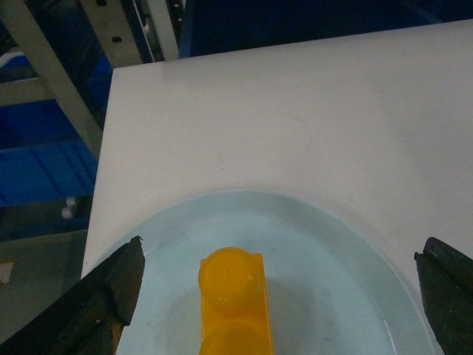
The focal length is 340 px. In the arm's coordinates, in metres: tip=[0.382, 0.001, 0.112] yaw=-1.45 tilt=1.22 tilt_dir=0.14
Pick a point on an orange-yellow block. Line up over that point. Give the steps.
Orange-yellow block: at (235, 313)
Going straight down, the gripper lands at: (282, 339)
Gap right in the picture ≈ -0.019 m
Gap up in the picture ≈ -0.002 m
Picture right, in the arm's axes = (cos(yaw), sin(yaw)) = (cos(-1.45), sin(-1.45)) = (0.121, -0.993)
Picture up, in the arm's axes = (-sin(yaw), cos(yaw)) = (0.993, 0.121)
Move = gap right * picture right + gap up * picture up = -0.019 * (0.121, -0.993) + (-0.002) * (0.993, 0.121) = (-0.004, 0.019) m
New position = tip + move = (0.382, 0.001) + (-0.004, 0.019) = (0.378, 0.020) m
Distance to move = sqrt((-0.004)^2 + 0.019^2) = 0.019 m
Lined up already (within 0.02 m)? 0.019 < 0.02, so yes
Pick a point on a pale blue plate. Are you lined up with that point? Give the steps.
Pale blue plate: at (342, 306)
Going straight down, the gripper lands at: (282, 339)
Gap right in the picture ≈ 0.034 m
Gap up in the picture ≈ 0.015 m
Picture right, in the arm's axes = (cos(yaw), sin(yaw)) = (cos(-1.45), sin(-1.45)) = (0.121, -0.993)
Picture up, in the arm's axes = (-sin(yaw), cos(yaw)) = (0.993, 0.121)
Move = gap right * picture right + gap up * picture up = 0.034 * (0.121, -0.993) + 0.015 * (0.993, 0.121) = (0.019, -0.032) m
New position = tip + move = (0.382, 0.001) + (0.019, -0.032) = (0.401, -0.031) m
Distance to move = sqrt(0.019^2 + (-0.032)^2) = 0.037 m
Lined up (within 0.02 m)? 0.037 >= 0.02, so no
